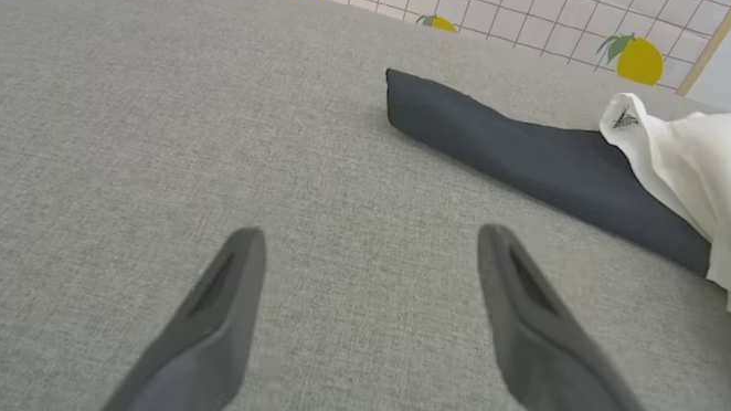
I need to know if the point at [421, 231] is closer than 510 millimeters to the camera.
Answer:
yes
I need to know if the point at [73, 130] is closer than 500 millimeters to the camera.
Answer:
yes
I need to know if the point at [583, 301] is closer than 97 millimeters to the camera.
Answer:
no
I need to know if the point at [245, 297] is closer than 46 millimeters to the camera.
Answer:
no
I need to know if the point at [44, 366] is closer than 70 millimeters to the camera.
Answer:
no
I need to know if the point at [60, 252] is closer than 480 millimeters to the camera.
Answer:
yes
